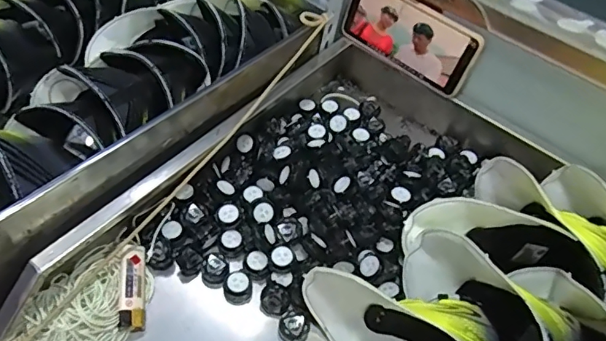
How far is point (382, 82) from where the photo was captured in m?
0.664

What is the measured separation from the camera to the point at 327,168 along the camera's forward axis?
0.531 metres

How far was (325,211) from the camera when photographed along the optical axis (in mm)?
497

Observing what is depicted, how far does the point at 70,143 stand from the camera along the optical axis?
479mm

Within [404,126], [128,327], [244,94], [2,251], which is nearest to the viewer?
[2,251]

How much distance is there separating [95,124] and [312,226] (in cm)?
23.0

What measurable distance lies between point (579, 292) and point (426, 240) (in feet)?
0.398

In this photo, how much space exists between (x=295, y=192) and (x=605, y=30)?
0.338 meters

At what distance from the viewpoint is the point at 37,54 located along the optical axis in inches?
21.03

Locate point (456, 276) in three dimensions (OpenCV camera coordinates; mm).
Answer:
(133, 93, 449)

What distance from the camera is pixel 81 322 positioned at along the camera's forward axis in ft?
1.367

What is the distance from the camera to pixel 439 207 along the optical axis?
18.06 inches

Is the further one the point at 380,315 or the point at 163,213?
the point at 163,213

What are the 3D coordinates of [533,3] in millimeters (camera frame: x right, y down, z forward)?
(233, -169, 518)

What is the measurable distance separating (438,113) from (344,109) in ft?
0.391

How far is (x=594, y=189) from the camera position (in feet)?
1.642

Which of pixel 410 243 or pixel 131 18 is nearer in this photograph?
pixel 410 243

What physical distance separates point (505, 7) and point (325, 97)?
9.01 inches

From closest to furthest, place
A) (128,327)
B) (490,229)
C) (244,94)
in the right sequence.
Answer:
(128,327)
(490,229)
(244,94)

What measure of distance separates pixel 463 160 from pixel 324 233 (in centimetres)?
20.2

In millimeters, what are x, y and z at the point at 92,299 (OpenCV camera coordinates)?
(-188, 115, 425)

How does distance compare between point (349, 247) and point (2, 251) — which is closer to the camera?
point (2, 251)

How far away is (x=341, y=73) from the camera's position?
677 mm
